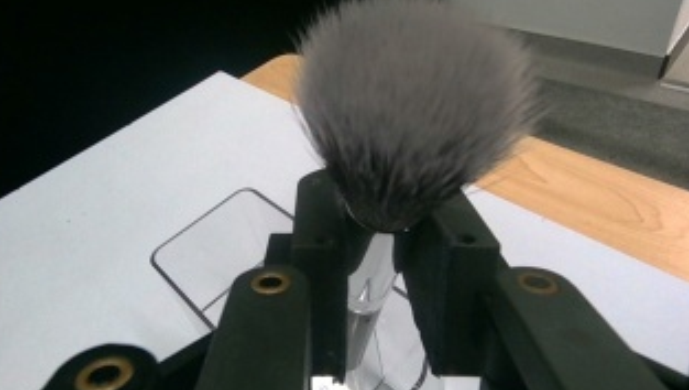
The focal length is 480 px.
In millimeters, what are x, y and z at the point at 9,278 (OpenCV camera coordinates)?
(-263, 66, 365)

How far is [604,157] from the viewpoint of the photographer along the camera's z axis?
53.12 inches

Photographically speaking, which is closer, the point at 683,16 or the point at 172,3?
the point at 172,3

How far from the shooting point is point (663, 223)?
0.345 m

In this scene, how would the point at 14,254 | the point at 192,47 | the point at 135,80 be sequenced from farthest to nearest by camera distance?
the point at 192,47, the point at 135,80, the point at 14,254

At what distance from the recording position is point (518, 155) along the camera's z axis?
0.416 metres

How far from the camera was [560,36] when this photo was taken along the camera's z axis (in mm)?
1680

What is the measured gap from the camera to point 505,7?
1735 mm

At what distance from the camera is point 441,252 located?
0.080 m

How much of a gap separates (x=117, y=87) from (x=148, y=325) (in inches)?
28.01

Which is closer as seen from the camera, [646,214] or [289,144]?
[646,214]

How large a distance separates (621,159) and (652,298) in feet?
3.985

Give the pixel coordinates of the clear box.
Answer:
(223, 247)

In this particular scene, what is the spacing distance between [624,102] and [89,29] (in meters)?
1.490

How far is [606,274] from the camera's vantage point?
29.8 centimetres

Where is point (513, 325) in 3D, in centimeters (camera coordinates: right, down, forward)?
(2.3, 1.8, 6.7)

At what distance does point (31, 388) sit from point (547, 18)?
1802 mm

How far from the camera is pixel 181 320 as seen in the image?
315 millimetres
